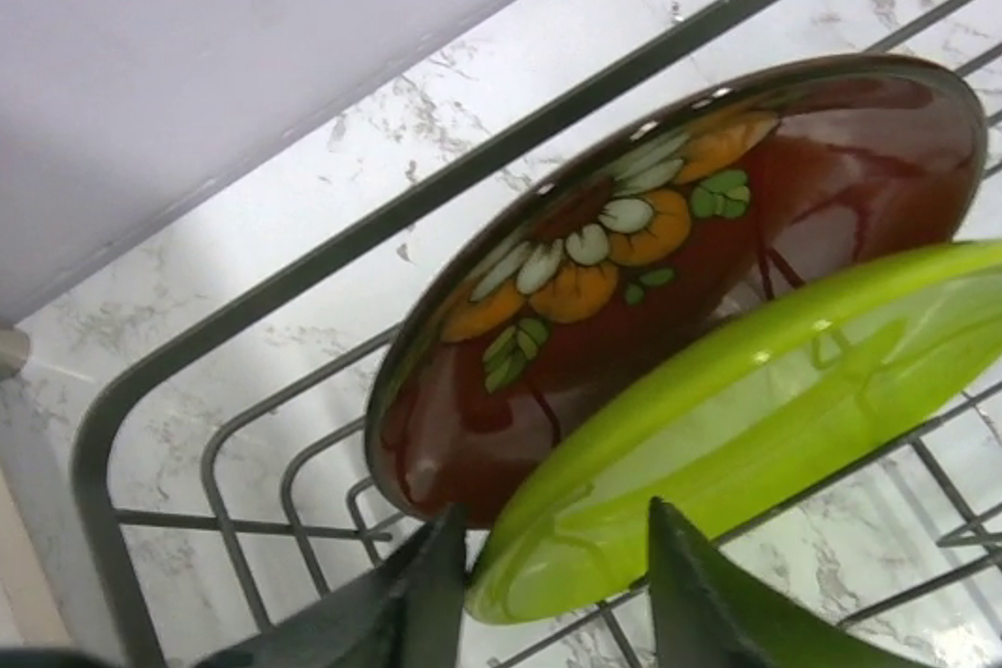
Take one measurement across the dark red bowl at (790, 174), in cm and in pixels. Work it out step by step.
Real size ≈ 12.9 cm
Edges: (365, 446), (957, 77)
Size in the image = √((957 - 365)² + (446 - 77)²) = 698 px
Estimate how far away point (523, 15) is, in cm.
30.8
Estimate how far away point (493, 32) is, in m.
0.31
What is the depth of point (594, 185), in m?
0.13
